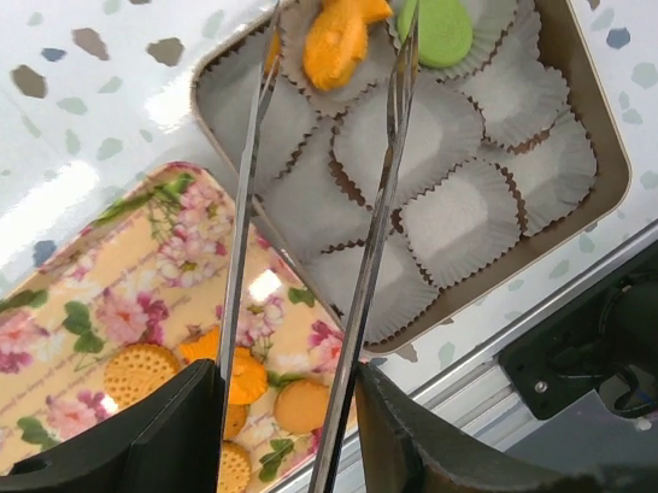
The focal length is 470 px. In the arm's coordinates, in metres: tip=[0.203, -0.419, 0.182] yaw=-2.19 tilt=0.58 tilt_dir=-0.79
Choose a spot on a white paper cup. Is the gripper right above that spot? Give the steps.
White paper cup: pixel (462, 224)
Where the gripper would land: (266, 263)
Gap right in the image ≈ 0.127 m
Gap up in the image ≈ 0.024 m
Image right, in the arm's axes = (cos(yaw), sin(yaw)) = (cos(-2.19), sin(-2.19)) = (-0.580, -0.814)
Image up, in the arm's axes = (-sin(yaw), cos(yaw)) = (0.814, -0.580)
Move = gap right · image right + gap up · image up = 0.127 · (-0.580, -0.814) + 0.024 · (0.814, -0.580) = (-0.054, -0.117) m
New position = tip + move = (0.203, -0.419) + (-0.054, -0.117) = (0.149, -0.536) m
Length of the move = √((-0.054)² + (-0.117)²) = 0.129 m
Lined up (within 0.02 m)? 0.129 ≥ 0.02, so no
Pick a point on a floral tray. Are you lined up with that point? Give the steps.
Floral tray: pixel (11, 389)
Where the gripper would land: (266, 263)
Gap right in the image ≈ -0.169 m
Gap up in the image ≈ -0.082 m
Image right, in the arm's axes = (cos(yaw), sin(yaw)) = (cos(-2.19), sin(-2.19)) = (-0.580, -0.814)
Image up, in the arm's axes = (-sin(yaw), cos(yaw)) = (0.814, -0.580)
Move = gap right · image right + gap up · image up = -0.169 · (-0.580, -0.814) + (-0.082) · (0.814, -0.580) = (0.031, 0.185) m
New position = tip + move = (0.203, -0.419) + (0.031, 0.185) = (0.234, -0.234) m
Length of the move = √(0.031² + 0.185²) = 0.188 m
Lined up (within 0.02 m)? 0.188 ≥ 0.02, so no
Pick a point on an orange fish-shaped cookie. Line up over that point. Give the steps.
Orange fish-shaped cookie: pixel (339, 35)
Where the gripper would land: (266, 263)
Gap right in the image ≈ 0.039 m
Gap up in the image ≈ 0.127 m
Image right, in the arm's axes = (cos(yaw), sin(yaw)) = (cos(-2.19), sin(-2.19)) = (-0.580, -0.814)
Image up, in the arm's axes = (-sin(yaw), cos(yaw)) = (0.814, -0.580)
Move = gap right · image right + gap up · image up = 0.039 · (-0.580, -0.814) + 0.127 · (0.814, -0.580) = (0.081, -0.105) m
New position = tip + move = (0.203, -0.419) + (0.081, -0.105) = (0.284, -0.524) m
Length of the move = √(0.081² + (-0.105)²) = 0.133 m
Already lined up (within 0.02 m)? 0.133 ≥ 0.02, so no
